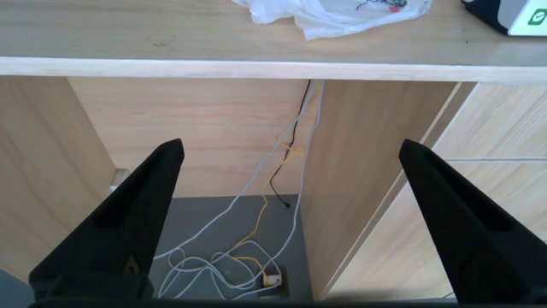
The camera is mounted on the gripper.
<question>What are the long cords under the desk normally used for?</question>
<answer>Carrying power or data</answer>
<question>please estimate depth for the white plastic shopping bag seen at (342, 13)</question>
<answer>around 12.3 inches</answer>
<question>i need the depth for pixel (532, 156)</question>
<answer>around 18.4 inches</answer>
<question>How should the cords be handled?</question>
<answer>Gently, without yanking or kinking them</answer>
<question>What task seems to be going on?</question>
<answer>Unclear; the gripper is facing a desk and holding nothing</answer>
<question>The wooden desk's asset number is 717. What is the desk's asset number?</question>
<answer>717</answer>
